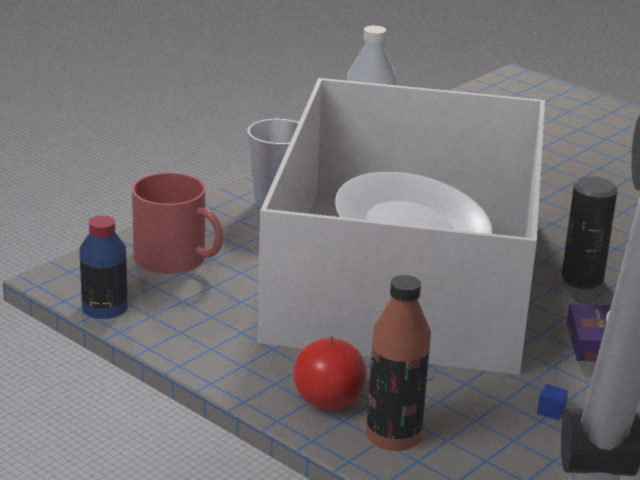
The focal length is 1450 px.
Looking through the camera, the mug at pixel (171, 226) is about 1.76 m away.
The estimated depth of the can at pixel (589, 232) from the camera is 1.76 m.
As the crow flies, the can at pixel (589, 232) to the block at pixel (552, 402) is 0.29 m.
Measured from the camera, the farther of the point at (479, 11) and the block at pixel (552, 402) is the point at (479, 11).
Measured from the camera, the bottle at pixel (103, 270) is 1.66 m away.
From the look of it, the point at (262, 297) is 1.63 m from the camera.
The actual distance between the bottle at pixel (103, 270) and the mug at pixel (171, 226) is close to 0.13 m.
